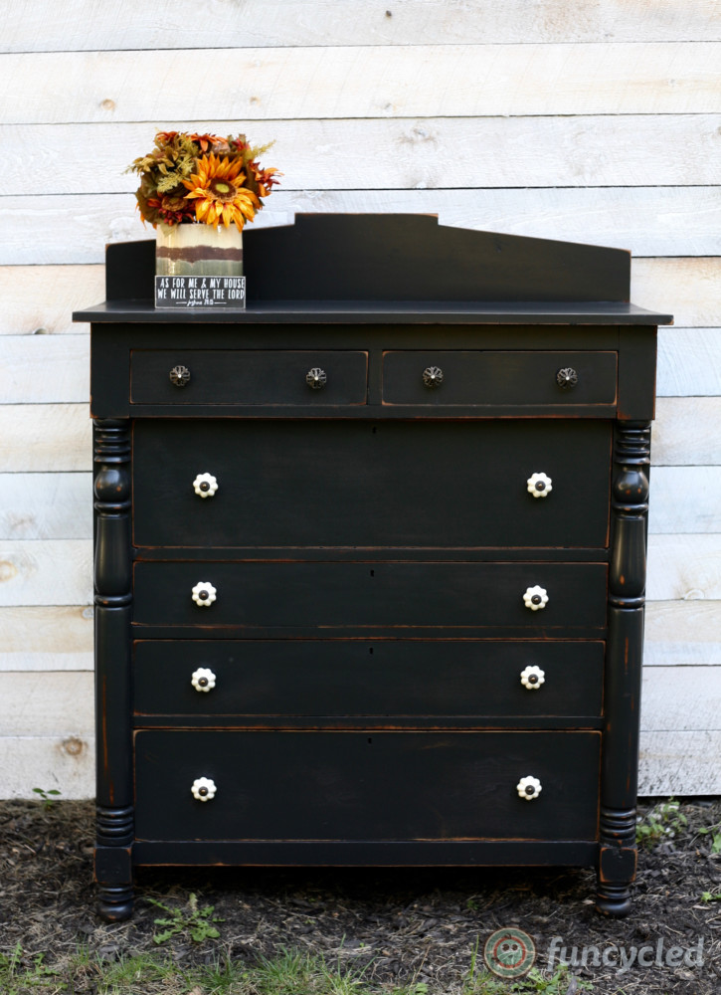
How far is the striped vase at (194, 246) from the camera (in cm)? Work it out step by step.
Endpoints: (155, 250), (242, 251)
Physical size ≈ 18.7 cm
Size in the image = √((242 − 155)² + (251 − 250)²) = 87 px
Focal length ≈ 1070 px
Depth = focal length × physical size ÷ size in the image = 1070 × 18.7 ÷ 87 = 230.0 cm
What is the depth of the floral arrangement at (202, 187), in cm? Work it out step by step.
Endpoints: (127, 170), (278, 179)
Physical size ≈ 32.4 cm
Size in the image = √((278 − 127)² + (179 − 170)²) = 151 px
Depth = focal length × physical size ÷ size in the image = 1070 × 32.4 ÷ 151 = 229.6 cm
